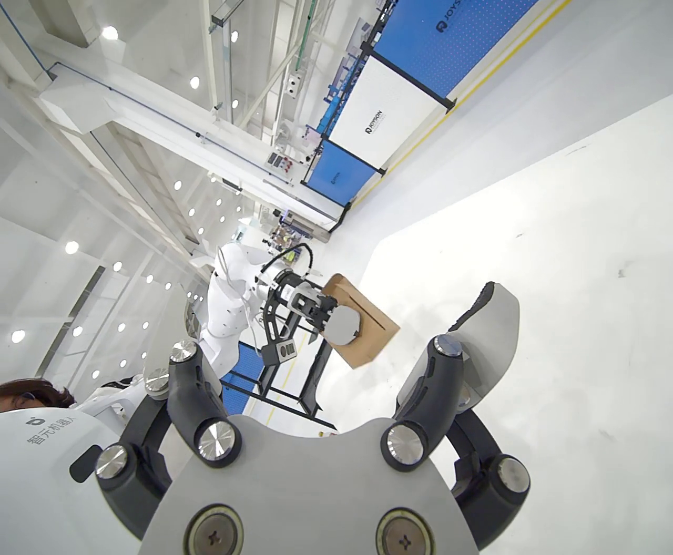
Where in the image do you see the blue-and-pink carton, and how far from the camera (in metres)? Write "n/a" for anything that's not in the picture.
n/a
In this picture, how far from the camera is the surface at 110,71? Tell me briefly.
3.06m from the camera.
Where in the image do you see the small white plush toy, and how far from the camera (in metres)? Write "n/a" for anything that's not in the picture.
n/a
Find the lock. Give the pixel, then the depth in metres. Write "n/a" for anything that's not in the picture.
n/a
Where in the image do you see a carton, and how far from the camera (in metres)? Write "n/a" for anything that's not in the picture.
375,328, 0.41m
